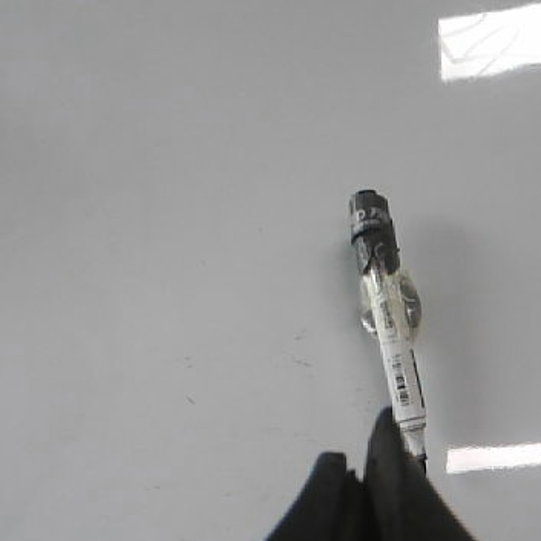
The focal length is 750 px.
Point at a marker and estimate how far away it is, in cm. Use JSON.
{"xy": [399, 345], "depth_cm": 34.7}
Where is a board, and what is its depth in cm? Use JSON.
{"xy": [109, 230], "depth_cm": 38.6}
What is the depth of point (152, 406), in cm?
36.6
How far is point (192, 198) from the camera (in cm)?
39.0
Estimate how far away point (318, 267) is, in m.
0.38
